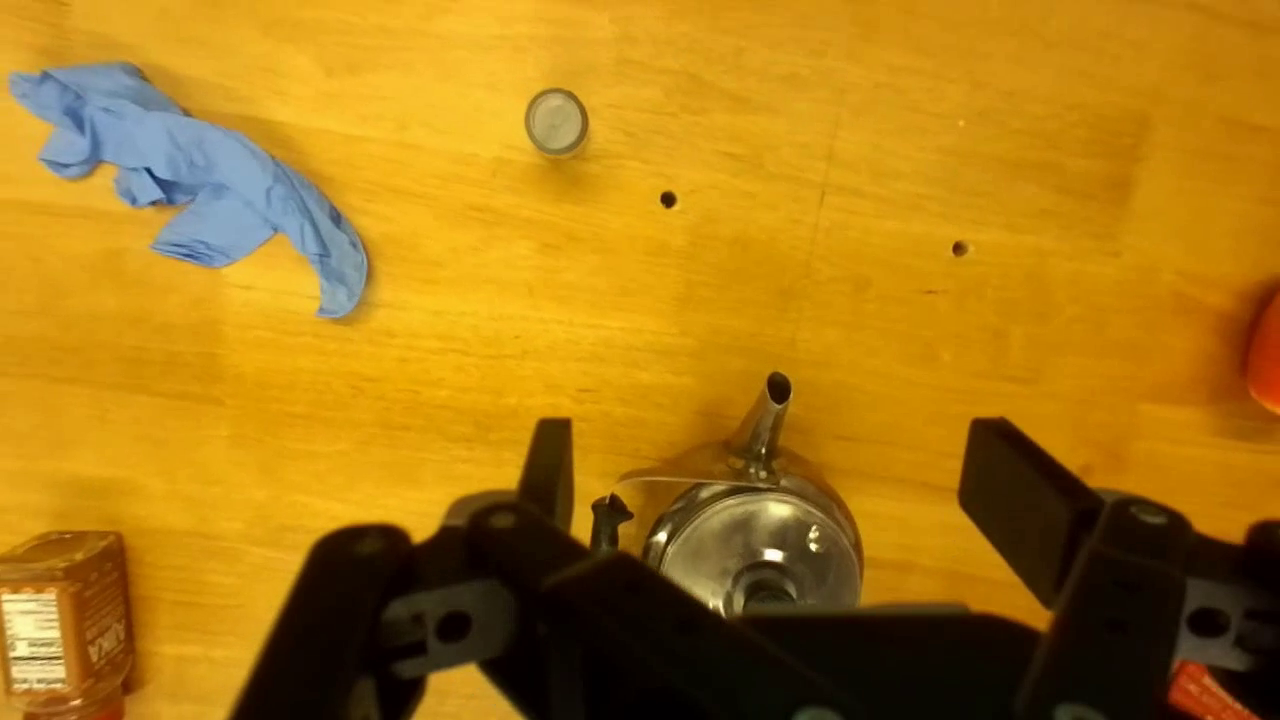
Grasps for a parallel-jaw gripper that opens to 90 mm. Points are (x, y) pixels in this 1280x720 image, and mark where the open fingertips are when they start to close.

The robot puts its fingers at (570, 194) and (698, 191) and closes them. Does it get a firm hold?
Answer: No

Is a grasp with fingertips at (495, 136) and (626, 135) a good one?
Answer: Yes

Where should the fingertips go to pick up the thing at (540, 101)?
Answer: [[518, 157], [606, 104]]

